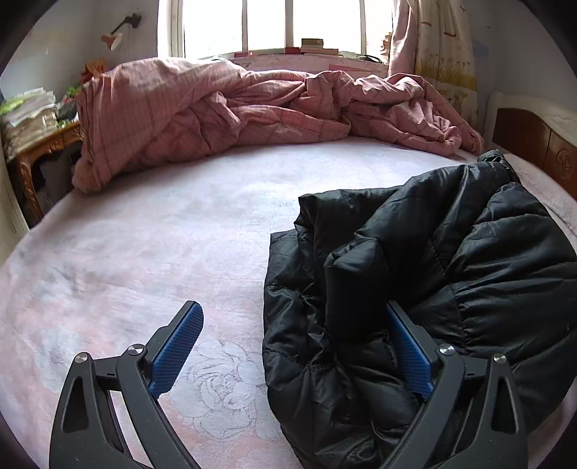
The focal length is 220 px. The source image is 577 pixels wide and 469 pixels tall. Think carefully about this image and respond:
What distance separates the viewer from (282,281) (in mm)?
136

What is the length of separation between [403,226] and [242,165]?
35.2cm

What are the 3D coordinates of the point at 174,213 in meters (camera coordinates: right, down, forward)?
(-0.149, -0.036, 0.263)

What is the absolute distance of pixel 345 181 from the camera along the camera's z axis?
34.7cm

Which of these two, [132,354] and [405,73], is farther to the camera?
[405,73]

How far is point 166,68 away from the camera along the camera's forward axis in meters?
0.32

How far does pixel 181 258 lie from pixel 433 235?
0.693 feet

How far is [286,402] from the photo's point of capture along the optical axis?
0.08 metres

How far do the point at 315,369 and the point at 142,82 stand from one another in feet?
1.73

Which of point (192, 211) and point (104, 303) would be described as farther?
point (192, 211)

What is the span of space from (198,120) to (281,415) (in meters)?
0.52

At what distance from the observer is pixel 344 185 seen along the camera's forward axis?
13.26 inches

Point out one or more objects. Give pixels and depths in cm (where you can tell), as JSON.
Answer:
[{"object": "crumpled pink duvet", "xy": [234, 112], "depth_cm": 45.2}, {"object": "pale pink bed sheet", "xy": [151, 231], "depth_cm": 23.1}, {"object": "window", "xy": [271, 25]}, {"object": "wooden headboard", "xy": [533, 144]}, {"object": "black quilted puffer jacket", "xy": [414, 274], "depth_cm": 11.0}]

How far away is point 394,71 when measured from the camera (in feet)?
2.60

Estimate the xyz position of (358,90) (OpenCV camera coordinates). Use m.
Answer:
(0.213, -0.451, 0.528)

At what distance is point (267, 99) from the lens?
50.9 centimetres

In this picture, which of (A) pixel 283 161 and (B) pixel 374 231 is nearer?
(B) pixel 374 231

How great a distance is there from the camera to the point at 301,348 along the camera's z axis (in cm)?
10.2
